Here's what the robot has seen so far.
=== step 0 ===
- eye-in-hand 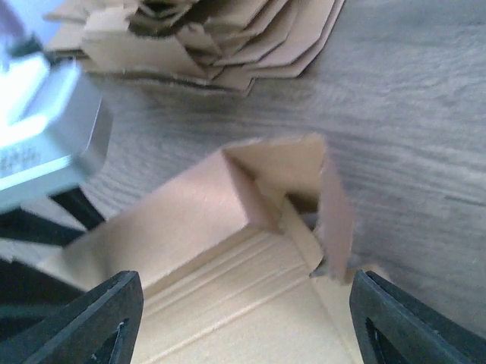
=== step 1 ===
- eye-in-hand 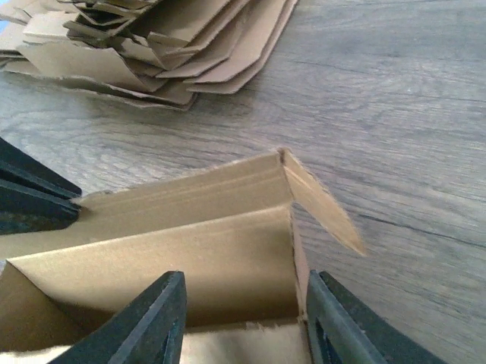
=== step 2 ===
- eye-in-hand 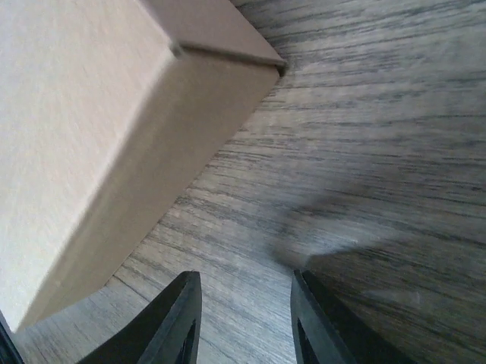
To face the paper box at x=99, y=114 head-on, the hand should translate 3.7 cm left and 5.6 cm up.
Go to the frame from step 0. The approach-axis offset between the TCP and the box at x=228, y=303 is 8.6 cm.
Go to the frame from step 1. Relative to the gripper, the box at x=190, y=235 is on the left.
